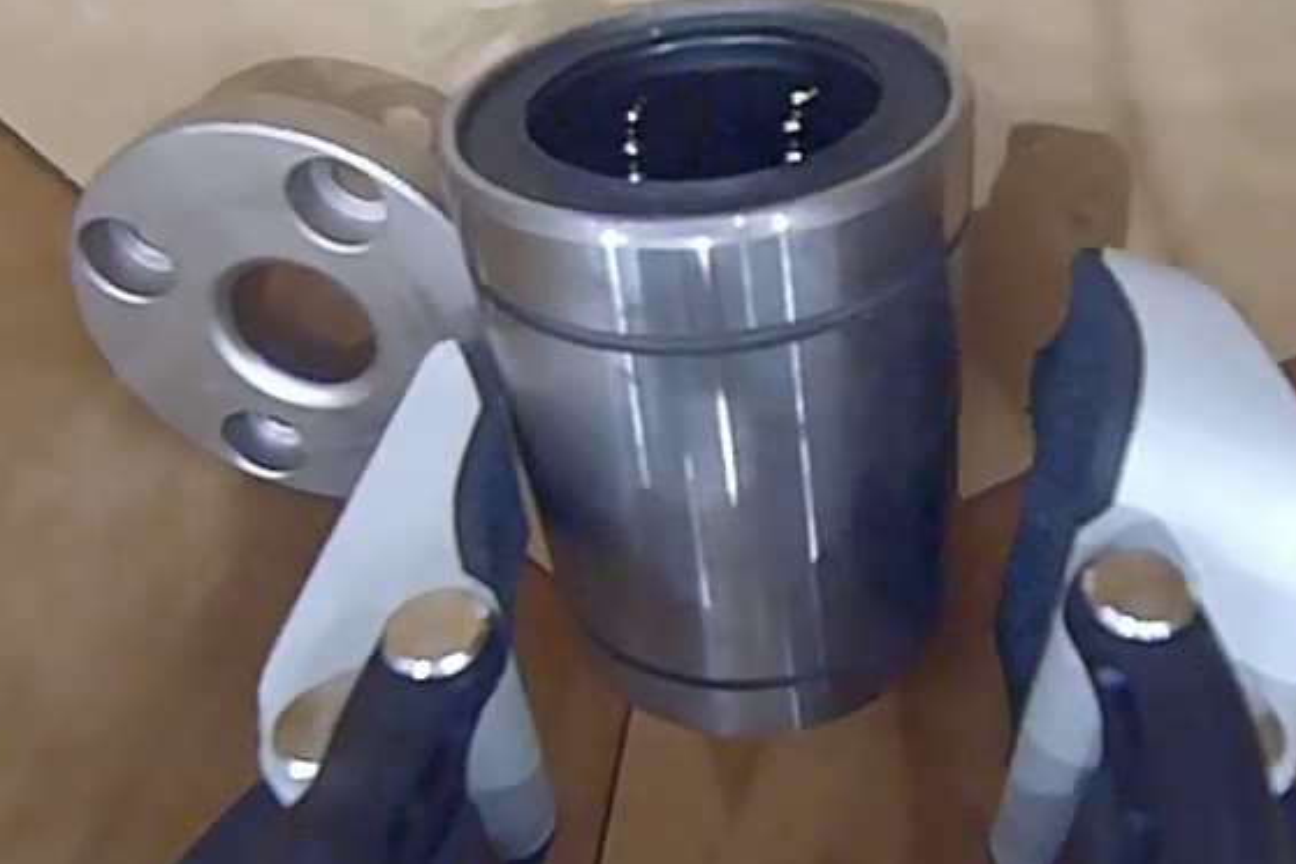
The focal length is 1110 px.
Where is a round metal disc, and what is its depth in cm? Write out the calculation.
Location: (244, 304)
Endpoints: (156, 414), (416, 85)
Apparent size = sqrt((416 - 156)^2 + (414 - 85)^2) = 419 px
Real size: about 5.4 cm
Depth = focal length * real size / apparent size = 1110 * 5.4 / 419 = 14.3 cm
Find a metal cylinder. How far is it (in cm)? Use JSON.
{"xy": [710, 378], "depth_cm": 9.5}
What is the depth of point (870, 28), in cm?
11.5
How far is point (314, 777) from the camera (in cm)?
7.8
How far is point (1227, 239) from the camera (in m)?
0.139
